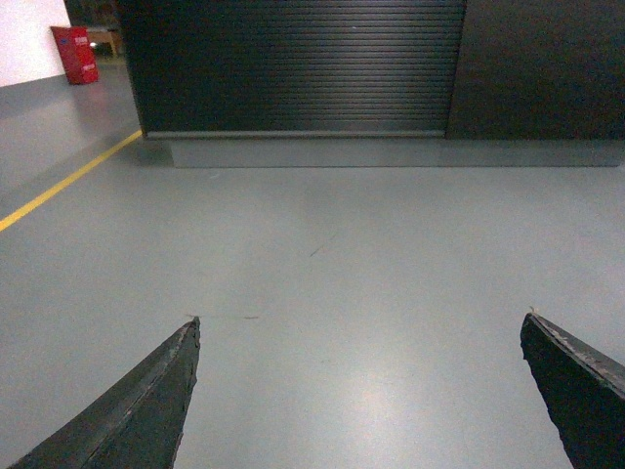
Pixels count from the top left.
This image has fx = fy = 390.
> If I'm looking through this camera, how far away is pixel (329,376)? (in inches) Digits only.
32.0
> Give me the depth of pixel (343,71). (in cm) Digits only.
166.9
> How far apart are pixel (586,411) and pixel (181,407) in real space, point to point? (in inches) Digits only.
3.3
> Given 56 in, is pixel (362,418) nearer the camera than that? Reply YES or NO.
YES
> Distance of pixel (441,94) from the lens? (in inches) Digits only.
66.6
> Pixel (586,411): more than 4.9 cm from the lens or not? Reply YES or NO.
YES
